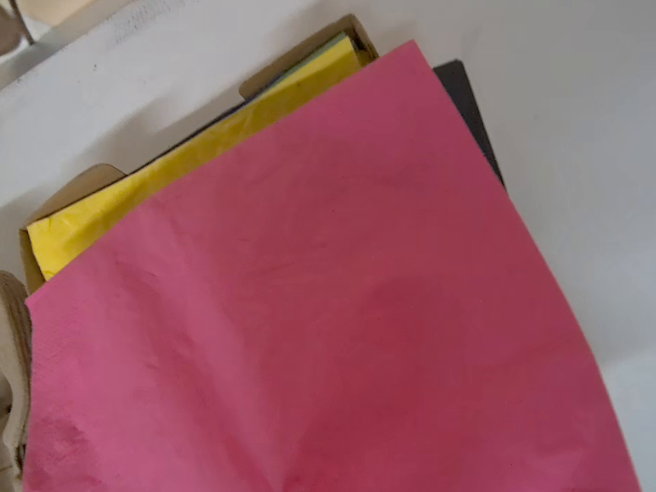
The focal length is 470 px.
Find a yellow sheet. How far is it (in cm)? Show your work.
Position in the image: (71, 230)
Edges: (34, 255), (350, 41)
Span in pixels = √((350 - 34)² + (255 - 41)²) = 382 px
True span ≈ 19.3 cm
Depth = focal length × true span / span in pixels = 470 × 19.3 / 382 = 23.7 cm
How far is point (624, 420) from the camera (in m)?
0.21
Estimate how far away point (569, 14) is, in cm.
23.5
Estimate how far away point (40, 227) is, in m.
0.25
